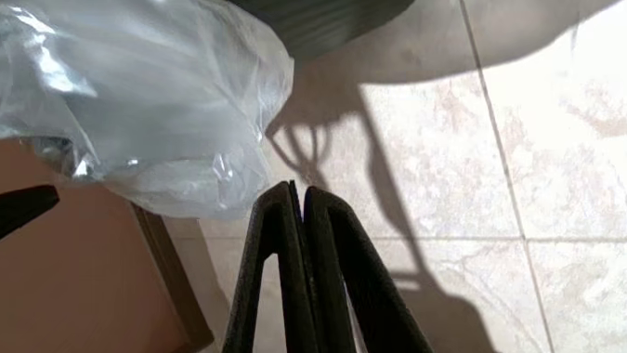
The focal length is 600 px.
How far away does the spot at (616,95) sit from the point where this was shot? Round it.
=> 41 centimetres
Determine whether the spot at (72,296) is located at a distance greater than 36 centimetres from the camera.
=> yes
distance camera the spot at (542,259)
Round it.
=> 49 centimetres
Of the two, the spot at (5,153) and the spot at (581,346), which one is farther back?
=> the spot at (5,153)
Please verify whether the lens is less than 96 centimetres from the spot at (532,163).
=> yes
Find the distance between the spot at (479,103) and the camera. Round it.
=> 48 centimetres
Please determine how far apart the spot at (479,103) and the spot at (616,95) are. Round it.
=> 10 centimetres
Using depth, how far is the spot at (5,153) from the spot at (532,163)? Round it.
=> 68 centimetres
